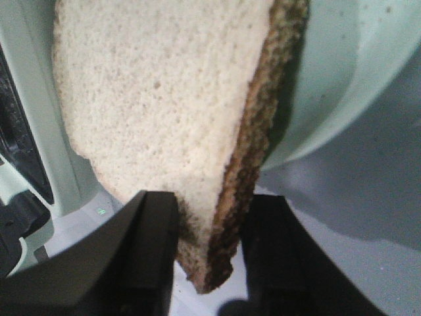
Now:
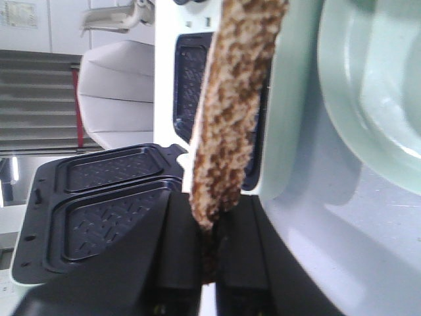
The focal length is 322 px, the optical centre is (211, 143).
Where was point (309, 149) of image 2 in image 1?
hidden
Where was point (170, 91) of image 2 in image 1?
out of view
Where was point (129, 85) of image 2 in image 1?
out of view
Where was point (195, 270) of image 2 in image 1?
on the gripper
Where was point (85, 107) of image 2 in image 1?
out of view
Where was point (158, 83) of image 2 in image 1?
out of view
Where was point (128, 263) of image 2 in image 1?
on the gripper
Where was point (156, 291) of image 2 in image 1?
on the gripper
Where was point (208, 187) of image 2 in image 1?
moved
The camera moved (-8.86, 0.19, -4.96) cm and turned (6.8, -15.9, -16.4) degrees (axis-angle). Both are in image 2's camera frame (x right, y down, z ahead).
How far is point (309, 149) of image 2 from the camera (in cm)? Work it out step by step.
Match in image 1: hidden, so can't triangulate
Depth by eye ≈ 29.8 cm
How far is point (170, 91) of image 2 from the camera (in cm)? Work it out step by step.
Match in image 1: out of view, so can't triangulate
Depth by eye ≈ 70.2 cm
